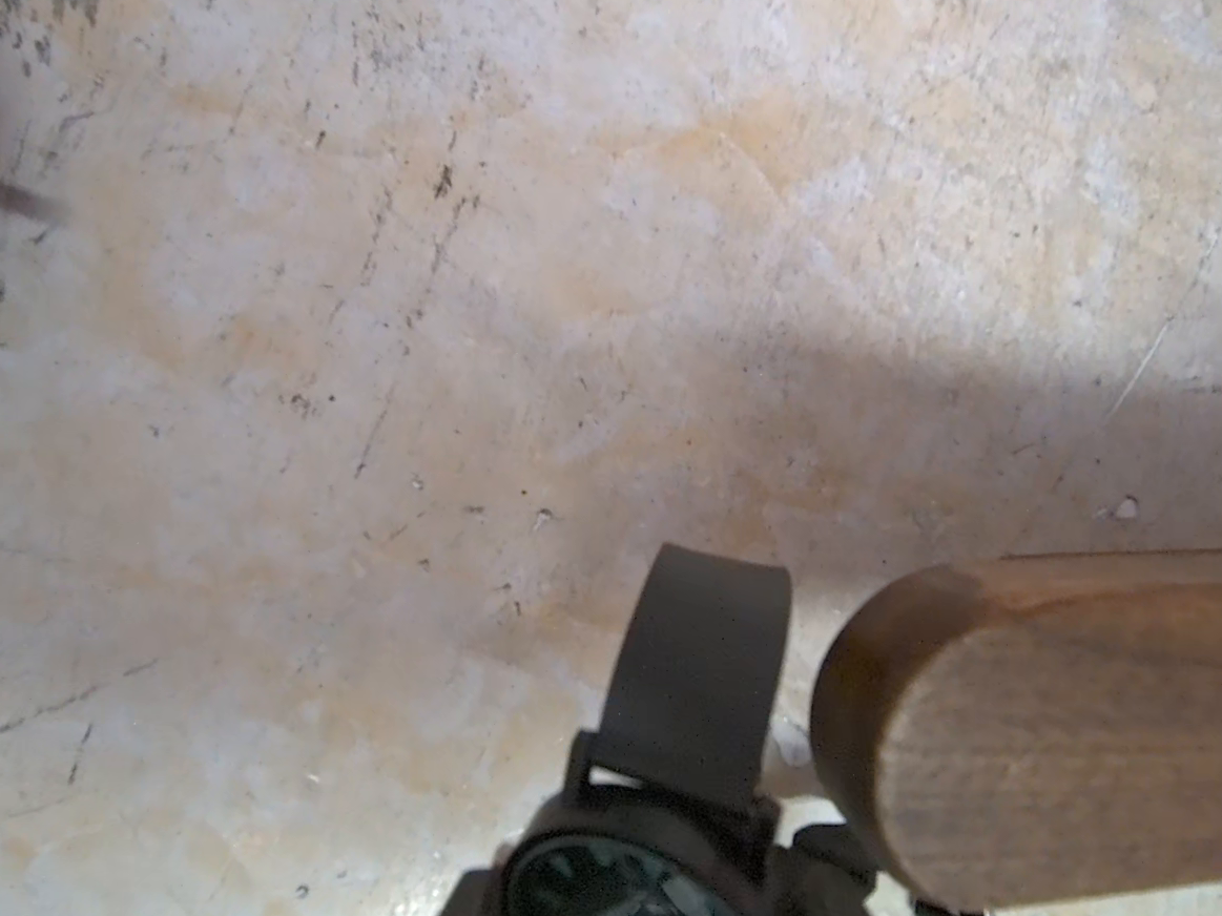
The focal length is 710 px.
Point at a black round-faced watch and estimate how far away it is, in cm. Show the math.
Pixel: (642, 904)
Edge pixels: (531, 822), (776, 816)
Apparent size = sqrt((776 - 531)**2 + (822 - 816)**2) = 245 px
Actual size ~ 3.1 cm
Distance = focal length * actual size / apparent size = 710 * 3.1 / 245 = 9.0 cm
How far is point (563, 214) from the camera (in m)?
0.186
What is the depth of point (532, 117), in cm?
18.7
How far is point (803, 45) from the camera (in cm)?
20.1
